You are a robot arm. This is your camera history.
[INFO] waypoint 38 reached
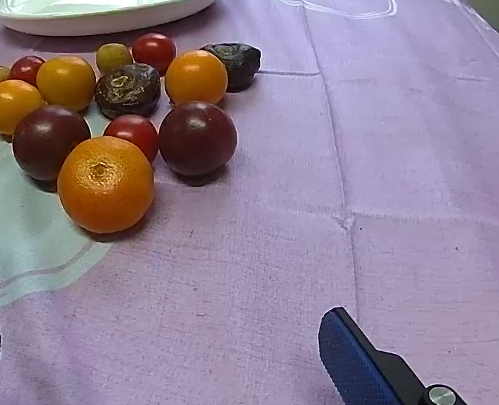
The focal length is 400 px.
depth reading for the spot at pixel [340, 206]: 0.199 metres
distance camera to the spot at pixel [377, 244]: 0.185 metres
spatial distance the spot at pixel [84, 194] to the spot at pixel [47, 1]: 0.333 metres
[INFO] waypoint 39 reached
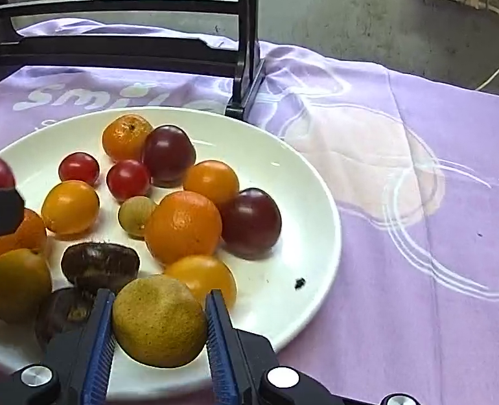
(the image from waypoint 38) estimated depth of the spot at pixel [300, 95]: 0.267 metres
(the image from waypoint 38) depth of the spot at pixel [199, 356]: 0.141 metres
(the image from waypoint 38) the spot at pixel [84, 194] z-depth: 0.155 metres
